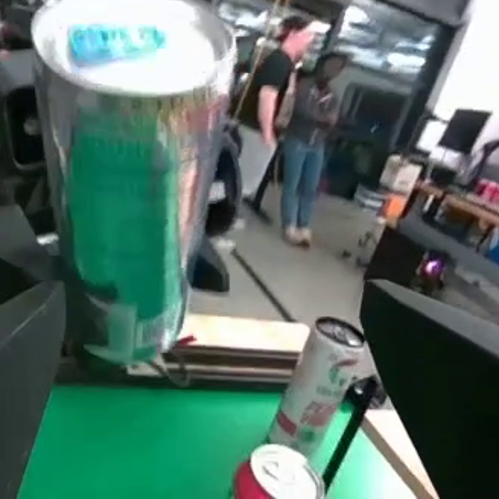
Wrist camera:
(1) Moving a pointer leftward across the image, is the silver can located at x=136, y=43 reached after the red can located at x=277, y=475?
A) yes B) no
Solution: A) yes
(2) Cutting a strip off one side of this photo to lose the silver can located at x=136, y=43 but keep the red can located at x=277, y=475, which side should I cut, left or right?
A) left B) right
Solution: A) left
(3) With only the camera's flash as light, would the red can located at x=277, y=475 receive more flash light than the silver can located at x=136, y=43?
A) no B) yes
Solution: A) no
